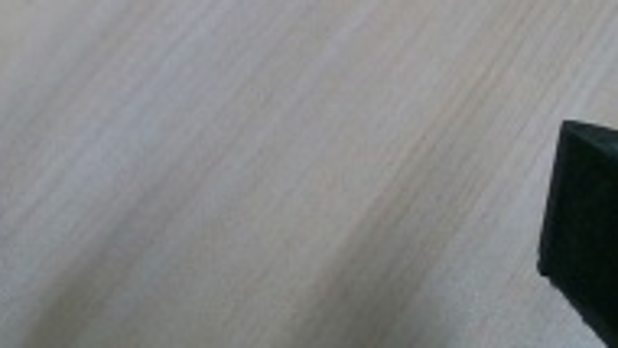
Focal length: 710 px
1. i need the depth for the point at (483, 118)
Round it.
14 cm
2. If I'm looking through this camera, how far away is the point at (430, 339)? Round it.
13 cm
3. Looking at this photo, would you say the point at (226, 14) is nearer to the camera than the point at (154, 284)?
No
